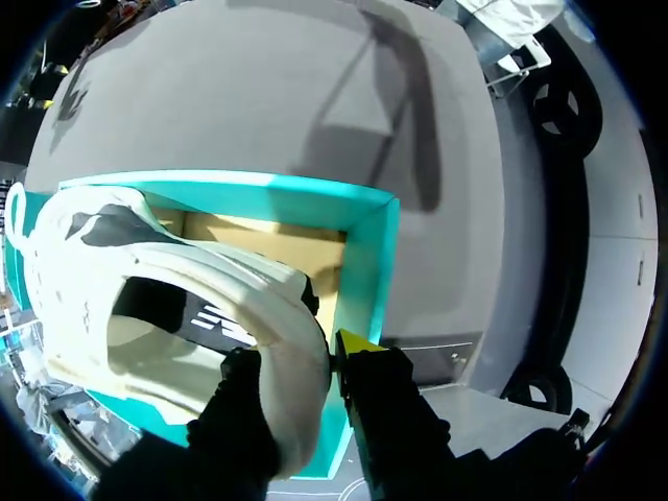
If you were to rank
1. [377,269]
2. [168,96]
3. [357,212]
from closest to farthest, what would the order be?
[377,269], [357,212], [168,96]

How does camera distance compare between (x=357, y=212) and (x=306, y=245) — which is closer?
(x=357, y=212)

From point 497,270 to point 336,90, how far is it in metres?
0.391

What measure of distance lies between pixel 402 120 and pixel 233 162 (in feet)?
0.801

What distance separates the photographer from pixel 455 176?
0.919 ft

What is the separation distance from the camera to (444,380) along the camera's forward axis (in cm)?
30.3

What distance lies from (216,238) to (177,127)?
0.193m

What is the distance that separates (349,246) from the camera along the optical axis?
238mm

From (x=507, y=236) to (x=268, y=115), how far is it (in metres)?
0.438

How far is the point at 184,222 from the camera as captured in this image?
0.248m

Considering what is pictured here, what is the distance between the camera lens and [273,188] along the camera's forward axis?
0.128m

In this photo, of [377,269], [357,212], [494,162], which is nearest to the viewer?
[377,269]

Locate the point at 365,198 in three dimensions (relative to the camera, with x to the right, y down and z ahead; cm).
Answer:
(2.4, -3.1, 13.0)

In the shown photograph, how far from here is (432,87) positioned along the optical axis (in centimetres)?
27.1

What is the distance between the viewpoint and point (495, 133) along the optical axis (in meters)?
0.288

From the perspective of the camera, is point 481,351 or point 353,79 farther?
point 481,351

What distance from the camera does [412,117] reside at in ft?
0.890

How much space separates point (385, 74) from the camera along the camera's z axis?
26.2cm

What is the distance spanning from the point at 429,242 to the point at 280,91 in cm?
30.2

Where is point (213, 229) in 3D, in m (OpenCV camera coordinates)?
(-0.142, -0.026, 0.251)

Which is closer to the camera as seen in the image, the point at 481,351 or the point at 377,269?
the point at 377,269

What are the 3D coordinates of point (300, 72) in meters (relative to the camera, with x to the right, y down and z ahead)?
(-0.040, -0.266, 0.252)

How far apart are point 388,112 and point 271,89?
6.81 inches
